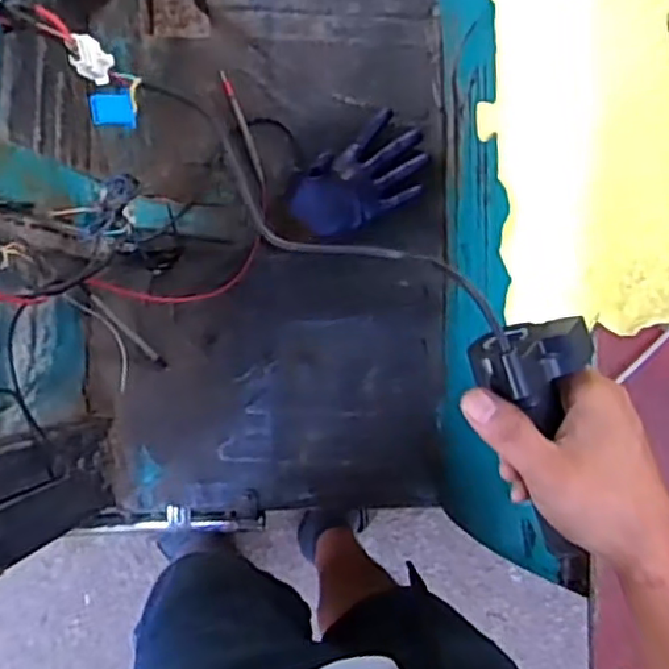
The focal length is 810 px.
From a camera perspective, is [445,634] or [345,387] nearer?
[445,634]

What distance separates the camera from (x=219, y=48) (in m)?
1.035

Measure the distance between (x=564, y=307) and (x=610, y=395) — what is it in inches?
8.48

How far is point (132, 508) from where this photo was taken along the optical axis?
102.2 cm

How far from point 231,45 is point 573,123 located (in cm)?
55.4

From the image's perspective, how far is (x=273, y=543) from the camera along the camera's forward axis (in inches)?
55.28

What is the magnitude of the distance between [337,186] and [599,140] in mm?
437

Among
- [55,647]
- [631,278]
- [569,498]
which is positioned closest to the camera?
[569,498]

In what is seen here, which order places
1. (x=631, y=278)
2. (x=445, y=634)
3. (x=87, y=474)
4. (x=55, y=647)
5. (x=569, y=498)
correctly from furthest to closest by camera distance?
1. (x=55, y=647)
2. (x=87, y=474)
3. (x=445, y=634)
4. (x=631, y=278)
5. (x=569, y=498)

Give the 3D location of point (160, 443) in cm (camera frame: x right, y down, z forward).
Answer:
(-21.5, 13.5, 102.8)

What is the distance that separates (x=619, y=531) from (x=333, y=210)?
2.212 feet

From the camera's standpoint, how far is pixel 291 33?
3.447ft

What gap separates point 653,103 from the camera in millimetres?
620

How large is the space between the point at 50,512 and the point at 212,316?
0.297 meters

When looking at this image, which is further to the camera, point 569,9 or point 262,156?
point 262,156

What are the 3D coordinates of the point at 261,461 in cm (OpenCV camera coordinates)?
(-9.1, 16.0, 103.1)

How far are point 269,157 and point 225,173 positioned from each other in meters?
0.058

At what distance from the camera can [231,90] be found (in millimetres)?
1032

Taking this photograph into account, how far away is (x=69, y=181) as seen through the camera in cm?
84.1

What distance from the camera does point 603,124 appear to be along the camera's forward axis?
62.0 centimetres

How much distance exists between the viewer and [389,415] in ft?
3.393

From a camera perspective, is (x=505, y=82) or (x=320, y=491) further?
(x=320, y=491)

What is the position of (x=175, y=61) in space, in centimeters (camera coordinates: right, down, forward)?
(-19.6, -34.1, 104.1)
